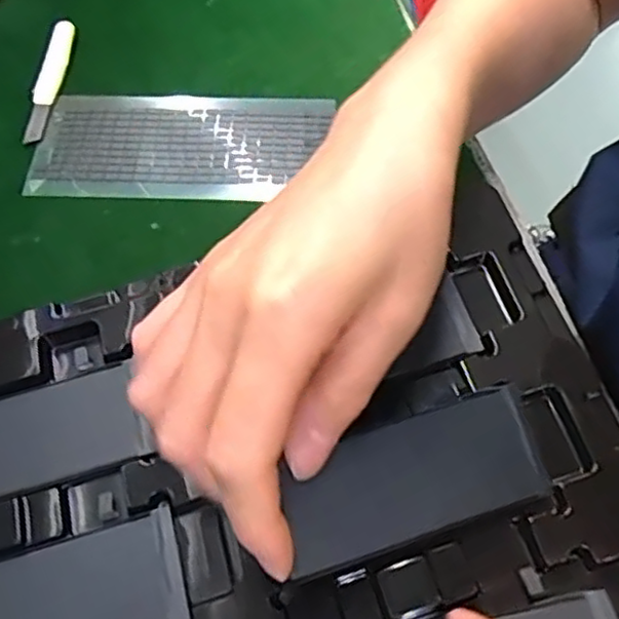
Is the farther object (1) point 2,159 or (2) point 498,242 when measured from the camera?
(1) point 2,159

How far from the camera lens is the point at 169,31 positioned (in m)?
0.426

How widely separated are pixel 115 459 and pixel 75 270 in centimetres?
13.4

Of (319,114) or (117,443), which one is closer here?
(117,443)

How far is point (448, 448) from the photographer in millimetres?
244

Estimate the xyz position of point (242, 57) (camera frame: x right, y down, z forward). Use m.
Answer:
(-0.041, -0.153, 0.408)

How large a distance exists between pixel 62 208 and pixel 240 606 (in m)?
0.229

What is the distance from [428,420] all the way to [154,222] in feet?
0.622

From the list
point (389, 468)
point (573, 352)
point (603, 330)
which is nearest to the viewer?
point (389, 468)

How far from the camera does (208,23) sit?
425 millimetres

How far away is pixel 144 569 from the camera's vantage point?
0.798 feet

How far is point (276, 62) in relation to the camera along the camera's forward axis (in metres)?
0.410

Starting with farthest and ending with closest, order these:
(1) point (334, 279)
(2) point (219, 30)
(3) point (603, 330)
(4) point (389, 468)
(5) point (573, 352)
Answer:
(2) point (219, 30), (5) point (573, 352), (3) point (603, 330), (4) point (389, 468), (1) point (334, 279)

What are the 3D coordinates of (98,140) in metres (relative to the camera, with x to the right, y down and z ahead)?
(-0.119, -0.095, 0.382)

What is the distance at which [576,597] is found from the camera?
23.3 cm

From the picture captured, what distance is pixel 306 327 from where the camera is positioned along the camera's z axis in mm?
195

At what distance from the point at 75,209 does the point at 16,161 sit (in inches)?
1.89

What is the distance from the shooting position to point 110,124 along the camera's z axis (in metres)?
0.386

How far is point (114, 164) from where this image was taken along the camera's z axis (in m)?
0.377

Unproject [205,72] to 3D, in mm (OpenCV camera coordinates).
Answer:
(-62, -142, 404)

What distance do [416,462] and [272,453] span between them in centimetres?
6.5

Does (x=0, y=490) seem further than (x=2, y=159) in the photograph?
No

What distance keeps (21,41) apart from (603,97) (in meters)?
0.423
